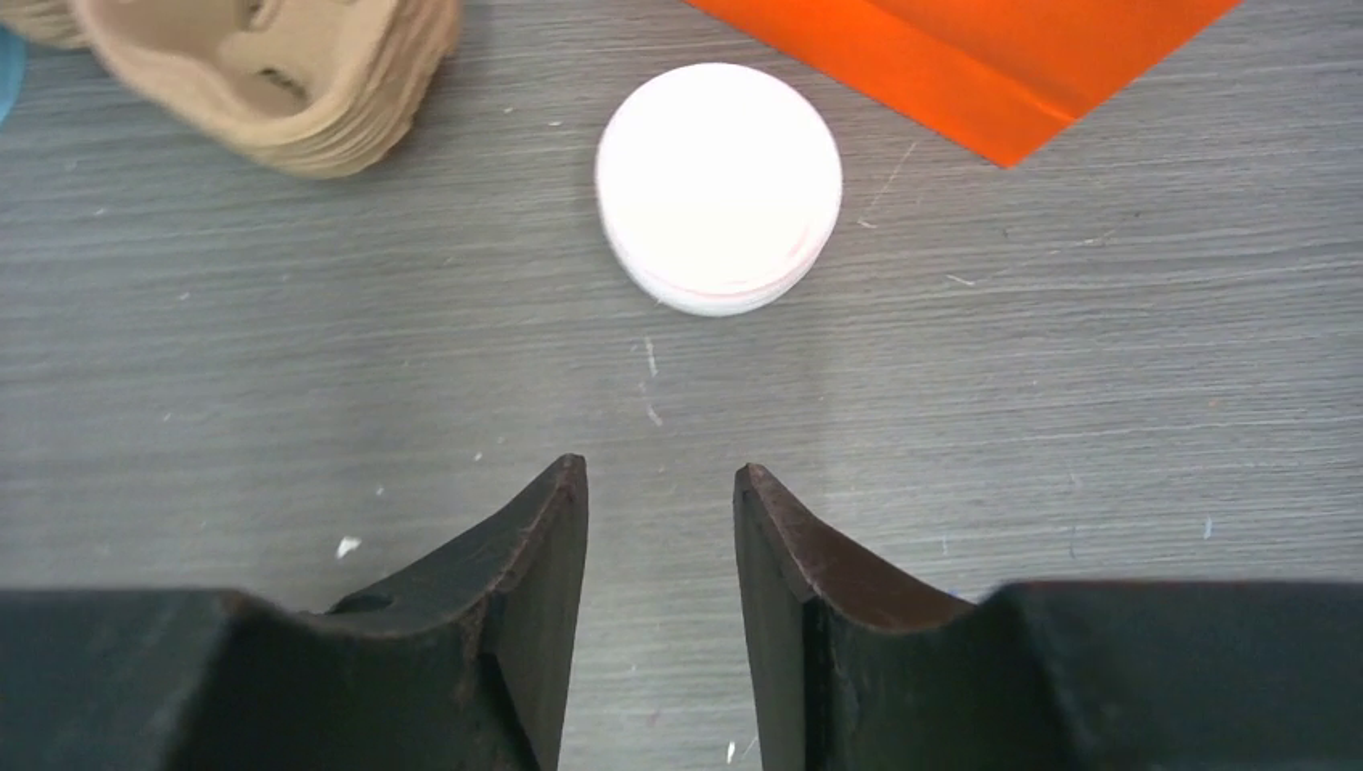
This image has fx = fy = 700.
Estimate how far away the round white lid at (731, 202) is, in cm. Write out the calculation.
Physical size: about 9.3 cm
Edges: (626, 97), (804, 275)
Apparent size = sqrt((804 - 626)^2 + (275 - 97)^2) = 252 px
Distance = focal length * physical size / apparent size = 700 * 9.3 / 252 = 25.8 cm
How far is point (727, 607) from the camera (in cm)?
29.5
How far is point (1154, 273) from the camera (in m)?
0.303
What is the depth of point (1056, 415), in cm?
29.9
